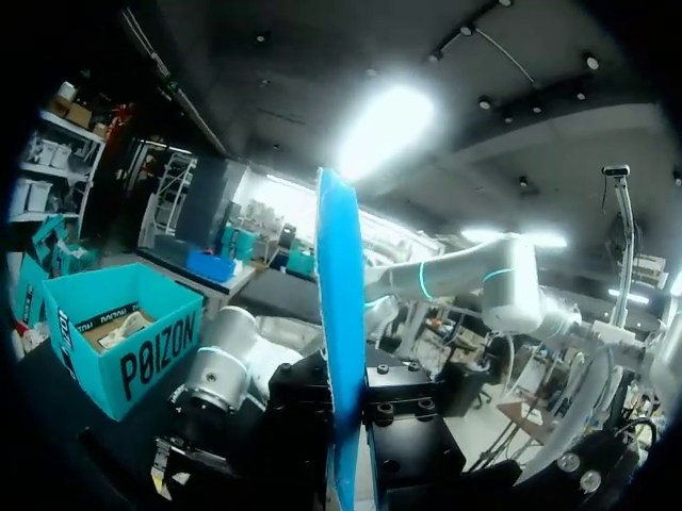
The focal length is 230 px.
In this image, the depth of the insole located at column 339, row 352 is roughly 0.07 metres.
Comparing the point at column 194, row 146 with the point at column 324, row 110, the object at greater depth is the point at column 194, row 146.
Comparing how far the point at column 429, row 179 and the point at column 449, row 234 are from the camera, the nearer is the point at column 429, row 179.
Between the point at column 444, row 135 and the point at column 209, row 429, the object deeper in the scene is the point at column 444, row 135.
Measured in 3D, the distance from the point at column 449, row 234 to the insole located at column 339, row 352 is 5.59 metres.
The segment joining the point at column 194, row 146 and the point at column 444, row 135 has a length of 4.68 metres.
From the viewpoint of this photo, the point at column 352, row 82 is 2.03 metres away.
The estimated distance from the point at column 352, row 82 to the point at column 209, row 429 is 2.95 metres.
